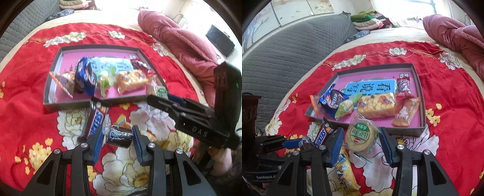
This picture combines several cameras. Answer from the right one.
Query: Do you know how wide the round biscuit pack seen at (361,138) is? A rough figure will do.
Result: 4 centimeters
